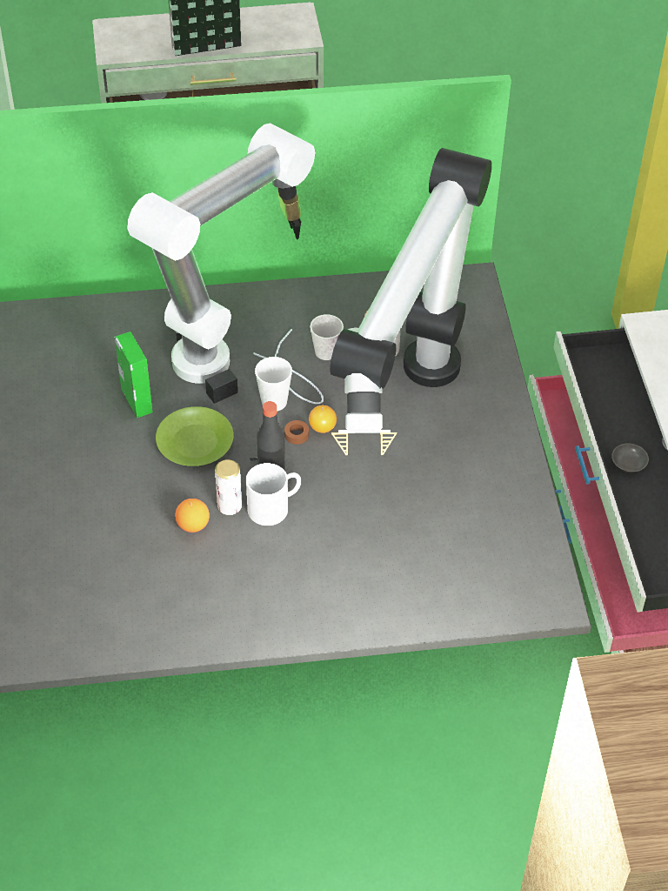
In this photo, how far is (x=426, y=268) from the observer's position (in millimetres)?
3488

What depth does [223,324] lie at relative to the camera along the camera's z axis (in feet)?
12.379

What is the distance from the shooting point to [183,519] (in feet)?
11.599

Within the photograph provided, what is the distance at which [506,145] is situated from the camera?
5.446 metres

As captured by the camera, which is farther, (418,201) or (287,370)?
(418,201)

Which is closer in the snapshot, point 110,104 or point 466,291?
point 110,104

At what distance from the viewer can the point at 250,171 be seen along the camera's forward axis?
3.589 meters

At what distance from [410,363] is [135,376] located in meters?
0.646

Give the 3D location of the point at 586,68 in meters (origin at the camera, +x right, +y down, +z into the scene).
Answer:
(0.870, -1.299, 5.712)

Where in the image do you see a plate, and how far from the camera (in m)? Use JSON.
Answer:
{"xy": [194, 436], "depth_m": 3.746}

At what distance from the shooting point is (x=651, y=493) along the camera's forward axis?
161.13 inches

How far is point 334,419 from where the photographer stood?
3.734 m

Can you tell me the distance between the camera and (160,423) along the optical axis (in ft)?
12.291

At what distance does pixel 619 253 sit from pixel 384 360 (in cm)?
194.4

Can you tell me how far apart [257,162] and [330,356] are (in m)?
0.520

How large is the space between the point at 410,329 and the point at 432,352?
89 mm

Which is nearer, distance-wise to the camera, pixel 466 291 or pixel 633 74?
pixel 466 291

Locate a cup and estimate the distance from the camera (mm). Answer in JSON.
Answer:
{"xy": [274, 380], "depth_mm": 3811}

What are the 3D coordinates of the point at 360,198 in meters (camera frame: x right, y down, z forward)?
(0.064, -0.595, 4.004)
